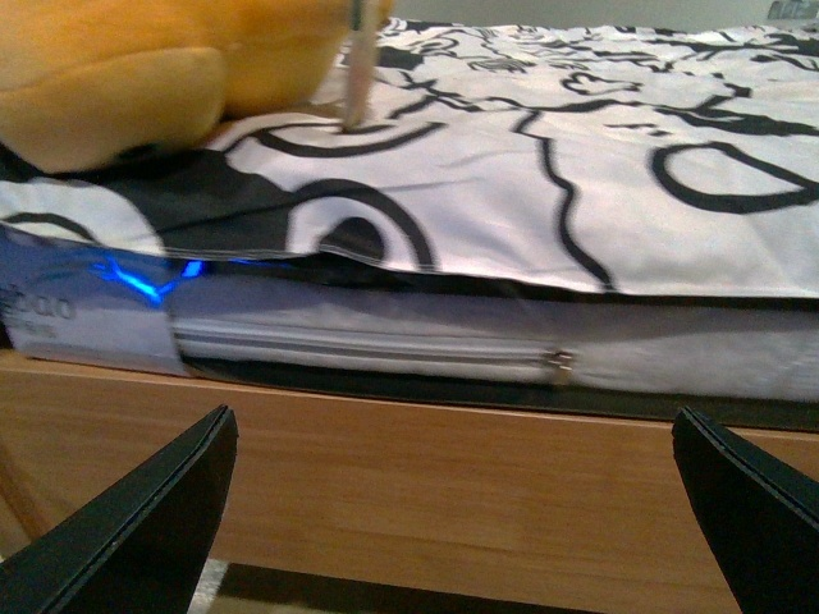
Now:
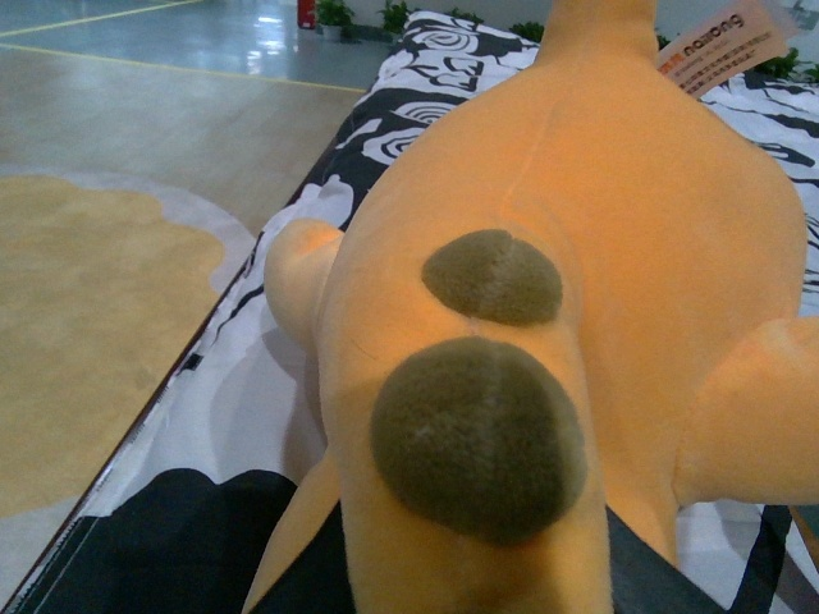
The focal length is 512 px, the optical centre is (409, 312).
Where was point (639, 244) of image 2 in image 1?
out of view
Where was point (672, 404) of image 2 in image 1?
out of view
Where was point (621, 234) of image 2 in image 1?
out of view
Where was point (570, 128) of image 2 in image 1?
out of view
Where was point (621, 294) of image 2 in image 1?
out of view
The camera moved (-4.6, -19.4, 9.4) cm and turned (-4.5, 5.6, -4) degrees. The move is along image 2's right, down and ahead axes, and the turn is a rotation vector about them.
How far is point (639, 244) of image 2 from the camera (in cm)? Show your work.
Match in image 1: out of view, so can't triangulate
Depth ≈ 10.6 cm
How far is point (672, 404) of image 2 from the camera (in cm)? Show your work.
Match in image 1: out of view, so can't triangulate
Depth ≈ 10.8 cm
